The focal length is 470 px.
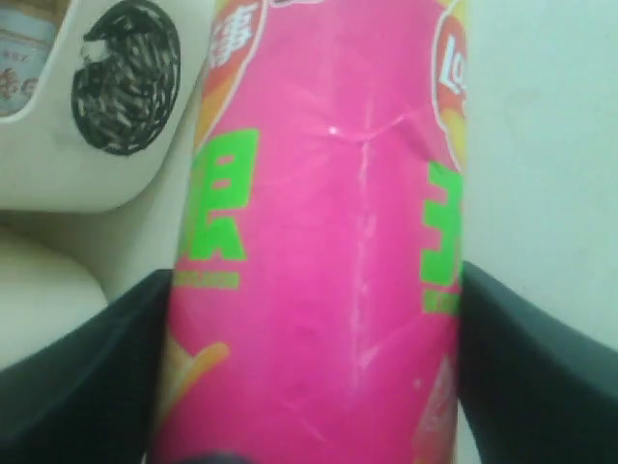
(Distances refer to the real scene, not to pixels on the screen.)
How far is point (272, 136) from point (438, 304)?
44 millimetres

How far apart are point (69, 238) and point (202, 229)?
0.204 meters

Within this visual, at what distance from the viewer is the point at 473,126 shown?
7.81 inches

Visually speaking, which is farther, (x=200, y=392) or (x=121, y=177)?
(x=121, y=177)

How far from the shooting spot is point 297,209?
84mm

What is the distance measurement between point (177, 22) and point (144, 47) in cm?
2.2

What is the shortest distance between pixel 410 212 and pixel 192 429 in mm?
52

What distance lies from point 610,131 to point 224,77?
0.510 feet

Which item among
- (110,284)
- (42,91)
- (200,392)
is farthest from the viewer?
(110,284)

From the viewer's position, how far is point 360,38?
91 millimetres

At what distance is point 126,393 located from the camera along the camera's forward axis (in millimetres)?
85

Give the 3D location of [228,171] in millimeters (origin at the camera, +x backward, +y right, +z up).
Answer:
(-91, -15, 7)

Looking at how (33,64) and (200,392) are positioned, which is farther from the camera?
(33,64)

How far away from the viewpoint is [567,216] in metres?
0.182

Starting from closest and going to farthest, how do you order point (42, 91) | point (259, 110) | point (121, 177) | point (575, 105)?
point (259, 110) → point (42, 91) → point (575, 105) → point (121, 177)

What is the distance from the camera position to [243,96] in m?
0.094

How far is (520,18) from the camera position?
19.8 cm

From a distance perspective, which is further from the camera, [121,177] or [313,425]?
[121,177]

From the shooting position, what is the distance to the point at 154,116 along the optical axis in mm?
211

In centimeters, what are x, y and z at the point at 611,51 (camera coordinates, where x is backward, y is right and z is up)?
(-18.5, 11.7, 6.1)

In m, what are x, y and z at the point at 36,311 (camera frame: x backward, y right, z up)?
(-0.231, -0.130, -0.049)

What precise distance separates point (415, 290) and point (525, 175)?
0.413 ft

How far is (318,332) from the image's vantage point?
79 millimetres
